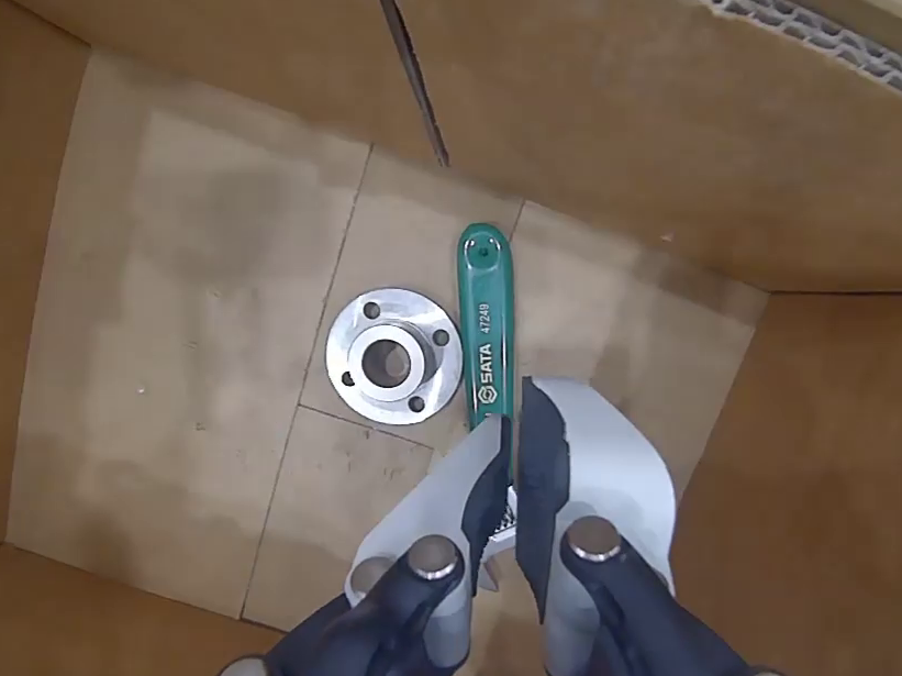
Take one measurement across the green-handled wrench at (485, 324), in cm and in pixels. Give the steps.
True size ≈ 2.2 cm
Edges: (460, 326), (514, 323)
Size in pixels = √((514 − 460)² + (326 − 323)²) = 54 px
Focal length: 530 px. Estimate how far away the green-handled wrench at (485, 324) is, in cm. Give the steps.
Distance from the camera = focal length × true size ÷ size in pixels = 530 × 2.2 ÷ 54 = 21.6 cm
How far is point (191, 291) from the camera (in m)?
0.215
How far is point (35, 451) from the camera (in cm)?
22.8
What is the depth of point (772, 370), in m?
0.203
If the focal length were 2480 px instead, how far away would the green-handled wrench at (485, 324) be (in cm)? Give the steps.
Distance from the camera = focal length × true size ÷ size in pixels = 2480 × 2.2 ÷ 54 = 101.0 cm
